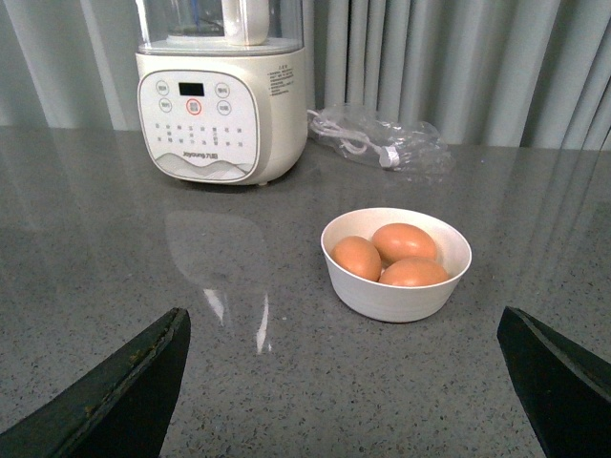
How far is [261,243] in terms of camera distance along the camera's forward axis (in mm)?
391

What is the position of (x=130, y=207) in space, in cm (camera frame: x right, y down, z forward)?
(-21.5, -3.2, 46.3)

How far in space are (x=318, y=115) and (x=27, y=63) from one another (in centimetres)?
56.5

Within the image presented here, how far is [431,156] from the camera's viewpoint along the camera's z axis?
56.2cm

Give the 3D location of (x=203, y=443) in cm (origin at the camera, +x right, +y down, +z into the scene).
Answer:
(-5.7, 11.7, 21.1)

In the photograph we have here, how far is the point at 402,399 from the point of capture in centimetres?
23.5

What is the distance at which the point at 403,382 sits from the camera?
0.808 ft

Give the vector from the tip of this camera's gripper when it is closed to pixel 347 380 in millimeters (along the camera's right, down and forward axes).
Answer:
(19, 73, 147)

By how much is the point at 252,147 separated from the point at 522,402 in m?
0.40

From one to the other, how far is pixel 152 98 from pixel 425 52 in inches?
17.18

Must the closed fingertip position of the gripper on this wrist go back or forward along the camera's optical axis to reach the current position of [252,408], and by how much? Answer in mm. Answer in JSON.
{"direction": "forward", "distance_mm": 129}

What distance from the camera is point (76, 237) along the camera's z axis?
403 millimetres

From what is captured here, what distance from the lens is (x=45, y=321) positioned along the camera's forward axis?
0.29m

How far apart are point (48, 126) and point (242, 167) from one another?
1.916ft

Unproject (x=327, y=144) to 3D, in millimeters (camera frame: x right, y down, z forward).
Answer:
(37, -155, 660)

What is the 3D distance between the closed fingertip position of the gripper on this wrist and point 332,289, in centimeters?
22.9

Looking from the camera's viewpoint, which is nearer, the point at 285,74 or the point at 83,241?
the point at 83,241

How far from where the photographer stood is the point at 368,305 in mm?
284

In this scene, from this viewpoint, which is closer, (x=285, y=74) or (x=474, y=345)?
(x=474, y=345)

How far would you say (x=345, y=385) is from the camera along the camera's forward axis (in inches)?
9.62

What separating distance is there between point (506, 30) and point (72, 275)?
700mm

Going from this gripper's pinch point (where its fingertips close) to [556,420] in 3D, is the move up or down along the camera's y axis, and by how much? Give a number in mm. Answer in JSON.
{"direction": "down", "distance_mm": 18}

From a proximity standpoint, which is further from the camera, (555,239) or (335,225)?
(555,239)

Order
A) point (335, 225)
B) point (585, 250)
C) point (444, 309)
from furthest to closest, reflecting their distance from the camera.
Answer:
1. point (585, 250)
2. point (335, 225)
3. point (444, 309)

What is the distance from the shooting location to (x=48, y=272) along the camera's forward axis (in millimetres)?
347

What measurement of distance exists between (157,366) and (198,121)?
0.40 m

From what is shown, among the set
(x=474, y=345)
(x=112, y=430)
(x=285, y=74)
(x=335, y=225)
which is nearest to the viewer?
(x=112, y=430)
